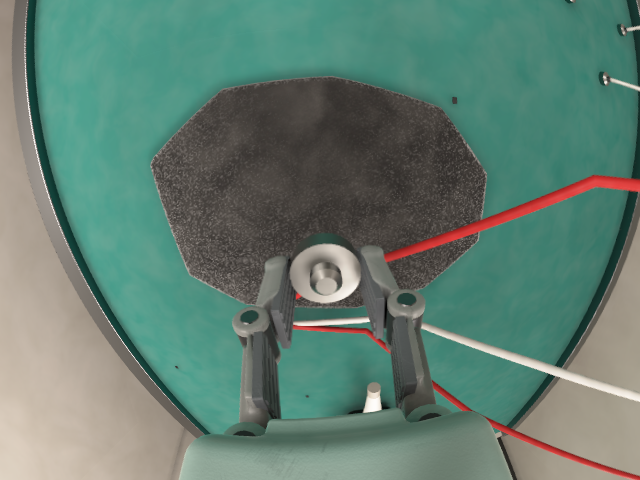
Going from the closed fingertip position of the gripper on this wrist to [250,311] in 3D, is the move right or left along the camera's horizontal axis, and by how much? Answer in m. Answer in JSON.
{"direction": "left", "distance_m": 0.031}

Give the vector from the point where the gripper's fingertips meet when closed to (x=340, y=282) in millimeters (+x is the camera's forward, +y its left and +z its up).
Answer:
(-6, -6, 3)

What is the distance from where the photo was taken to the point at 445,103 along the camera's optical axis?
25.0 cm

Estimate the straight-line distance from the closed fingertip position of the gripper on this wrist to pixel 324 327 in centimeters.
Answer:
24.1

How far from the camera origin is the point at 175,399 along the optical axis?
0.502 metres

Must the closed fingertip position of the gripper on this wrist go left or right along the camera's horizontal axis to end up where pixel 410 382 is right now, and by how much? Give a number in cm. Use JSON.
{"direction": "right", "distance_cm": 2.3}

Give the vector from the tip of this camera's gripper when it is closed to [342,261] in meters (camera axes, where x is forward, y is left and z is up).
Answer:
(-0.003, -0.008, 0.013)

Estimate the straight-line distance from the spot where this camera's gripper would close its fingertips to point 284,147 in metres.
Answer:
0.175

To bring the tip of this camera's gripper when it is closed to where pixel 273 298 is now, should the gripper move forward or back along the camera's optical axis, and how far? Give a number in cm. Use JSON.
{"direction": "back", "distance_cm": 2.3}

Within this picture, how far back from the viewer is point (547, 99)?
0.773ft

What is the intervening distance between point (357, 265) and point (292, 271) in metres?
0.032

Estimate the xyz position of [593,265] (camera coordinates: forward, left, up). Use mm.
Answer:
(369, -593, -55)

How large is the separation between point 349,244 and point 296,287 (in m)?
0.035

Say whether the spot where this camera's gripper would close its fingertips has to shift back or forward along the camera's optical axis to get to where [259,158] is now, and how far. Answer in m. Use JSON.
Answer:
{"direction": "forward", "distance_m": 0.129}

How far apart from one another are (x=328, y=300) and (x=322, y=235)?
0.036 m

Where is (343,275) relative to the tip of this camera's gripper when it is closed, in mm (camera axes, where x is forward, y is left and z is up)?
(1, -8, 5)

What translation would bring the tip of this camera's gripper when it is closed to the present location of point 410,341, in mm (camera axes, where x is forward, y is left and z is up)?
(-53, -26, -10)

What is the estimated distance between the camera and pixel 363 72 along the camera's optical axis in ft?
0.778

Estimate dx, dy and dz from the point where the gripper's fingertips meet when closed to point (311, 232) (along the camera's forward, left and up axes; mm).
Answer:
(168, 13, 31)

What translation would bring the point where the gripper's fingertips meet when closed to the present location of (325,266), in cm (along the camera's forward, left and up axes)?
(-0.7, 0.1, 1.1)
